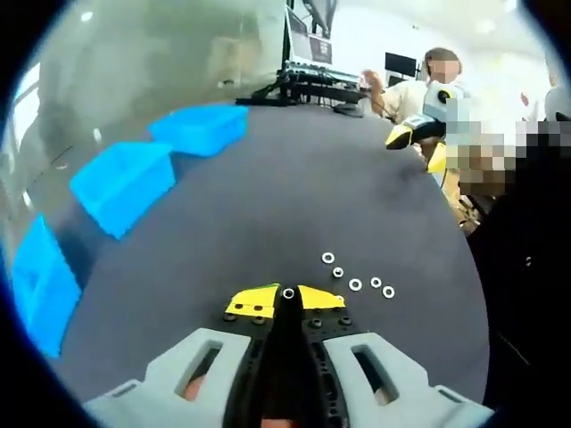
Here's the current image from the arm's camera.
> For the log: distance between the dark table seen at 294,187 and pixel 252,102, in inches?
19 inches
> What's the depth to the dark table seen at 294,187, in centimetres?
21 centimetres
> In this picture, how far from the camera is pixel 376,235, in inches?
6 inches
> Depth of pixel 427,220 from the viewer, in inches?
7 inches
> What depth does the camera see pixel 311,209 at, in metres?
0.18 metres
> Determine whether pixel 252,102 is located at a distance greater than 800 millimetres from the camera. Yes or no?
No
